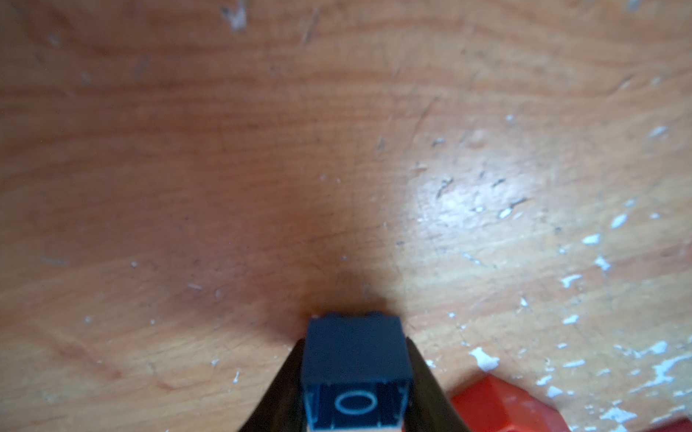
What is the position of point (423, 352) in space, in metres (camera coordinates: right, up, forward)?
(0.033, -0.054, 0.105)

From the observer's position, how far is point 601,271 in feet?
0.275

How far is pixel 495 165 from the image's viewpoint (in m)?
0.064

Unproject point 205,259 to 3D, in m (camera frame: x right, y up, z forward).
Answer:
(-0.043, -0.012, 0.077)

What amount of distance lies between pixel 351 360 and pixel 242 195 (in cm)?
5.6

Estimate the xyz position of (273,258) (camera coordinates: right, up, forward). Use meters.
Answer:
(-0.022, -0.012, 0.077)

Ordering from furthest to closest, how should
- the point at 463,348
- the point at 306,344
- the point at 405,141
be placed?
the point at 463,348, the point at 306,344, the point at 405,141

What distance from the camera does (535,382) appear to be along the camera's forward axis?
0.393 ft

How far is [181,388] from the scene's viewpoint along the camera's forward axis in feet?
0.370

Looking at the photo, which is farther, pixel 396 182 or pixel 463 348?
pixel 463 348

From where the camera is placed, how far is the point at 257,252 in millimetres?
76

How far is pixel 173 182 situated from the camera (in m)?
0.064

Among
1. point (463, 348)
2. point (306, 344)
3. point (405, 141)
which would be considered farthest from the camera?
point (463, 348)

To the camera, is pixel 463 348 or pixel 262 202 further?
pixel 463 348

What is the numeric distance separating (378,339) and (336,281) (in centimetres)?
2.3

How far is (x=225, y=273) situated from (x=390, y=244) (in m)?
0.053

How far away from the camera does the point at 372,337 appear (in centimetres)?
8.3

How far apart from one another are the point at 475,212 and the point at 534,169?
18 mm

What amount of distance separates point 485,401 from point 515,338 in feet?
0.111

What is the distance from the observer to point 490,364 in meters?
0.111

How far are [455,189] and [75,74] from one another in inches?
3.50

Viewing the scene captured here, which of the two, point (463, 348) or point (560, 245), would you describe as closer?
point (560, 245)

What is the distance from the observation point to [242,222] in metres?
0.070
